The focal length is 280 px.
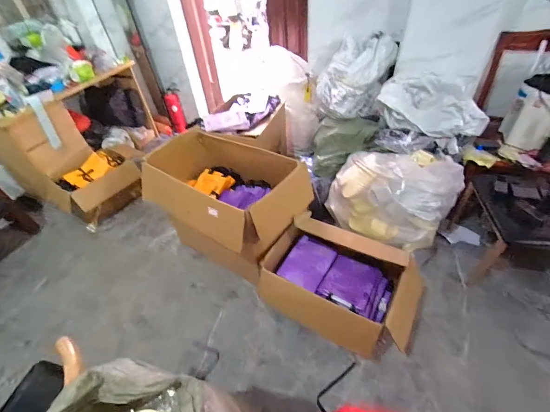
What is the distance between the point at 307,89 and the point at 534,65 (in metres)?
1.138

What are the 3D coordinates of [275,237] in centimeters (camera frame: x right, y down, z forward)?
(0.3, 14.5, 128.6)

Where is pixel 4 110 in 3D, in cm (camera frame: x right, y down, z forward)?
(-153.9, -54.6, 160.9)

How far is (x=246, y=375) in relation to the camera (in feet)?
3.995

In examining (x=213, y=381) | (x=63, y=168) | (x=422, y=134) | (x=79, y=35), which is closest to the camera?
(x=213, y=381)

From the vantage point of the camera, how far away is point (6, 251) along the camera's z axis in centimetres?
180.5

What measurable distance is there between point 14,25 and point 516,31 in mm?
2975

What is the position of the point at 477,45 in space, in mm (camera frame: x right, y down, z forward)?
(963, -766, 1347)

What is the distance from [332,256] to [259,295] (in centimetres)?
40.3

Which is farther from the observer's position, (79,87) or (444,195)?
(79,87)

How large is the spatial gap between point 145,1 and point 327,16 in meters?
1.340

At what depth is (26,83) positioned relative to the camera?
5.901 ft

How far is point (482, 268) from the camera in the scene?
4.001ft

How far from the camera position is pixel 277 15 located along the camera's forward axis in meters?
1.843

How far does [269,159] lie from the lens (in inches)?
69.78

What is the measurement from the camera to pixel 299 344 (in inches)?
50.18

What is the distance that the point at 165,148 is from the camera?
5.148ft

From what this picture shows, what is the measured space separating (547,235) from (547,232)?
0.016 meters

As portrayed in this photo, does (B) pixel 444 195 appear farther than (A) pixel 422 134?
No

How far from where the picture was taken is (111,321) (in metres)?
1.448

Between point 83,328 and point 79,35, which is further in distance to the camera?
point 79,35

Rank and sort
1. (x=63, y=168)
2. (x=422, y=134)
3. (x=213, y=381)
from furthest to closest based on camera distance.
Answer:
(x=63, y=168), (x=422, y=134), (x=213, y=381)

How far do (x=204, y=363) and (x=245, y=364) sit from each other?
184 mm
